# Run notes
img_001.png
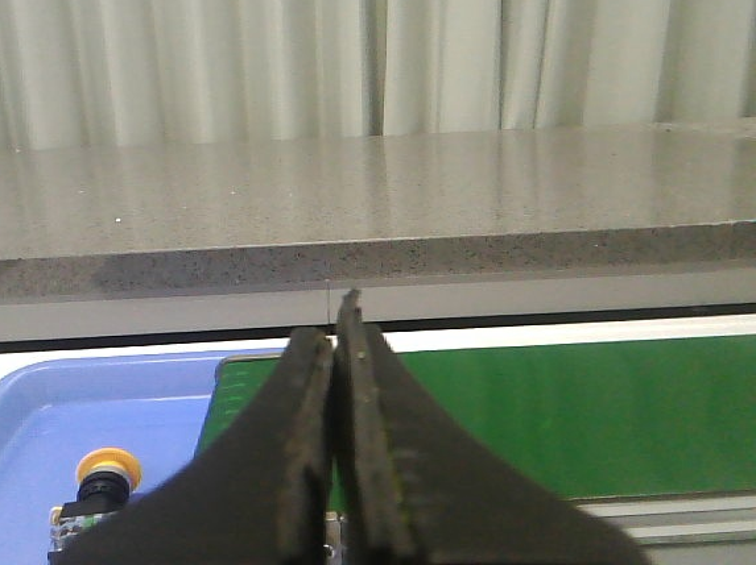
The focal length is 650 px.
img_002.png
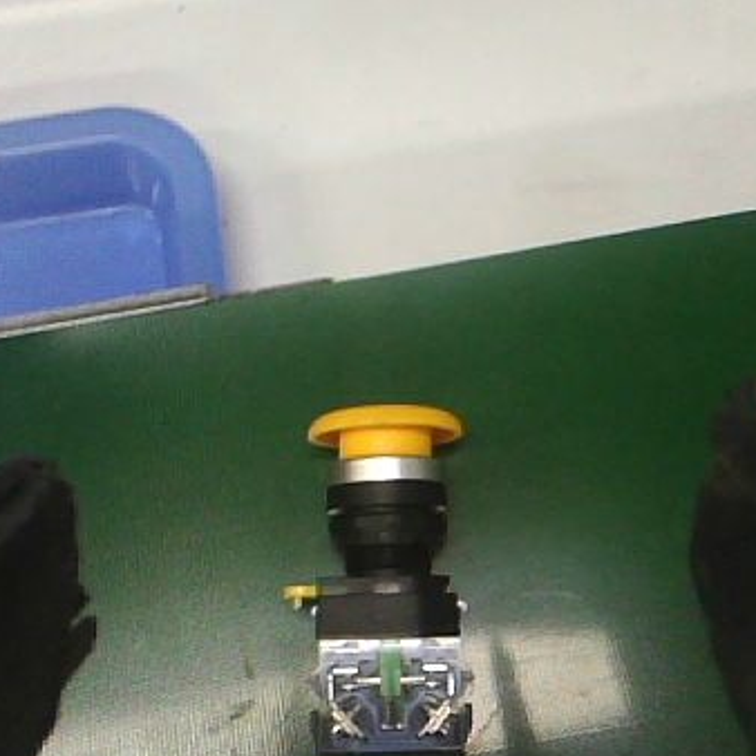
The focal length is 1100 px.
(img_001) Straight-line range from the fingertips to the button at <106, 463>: 33 cm.
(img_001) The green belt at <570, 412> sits 29 cm from the gripper's fingertips.
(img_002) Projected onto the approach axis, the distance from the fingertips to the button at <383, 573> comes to 12 cm.
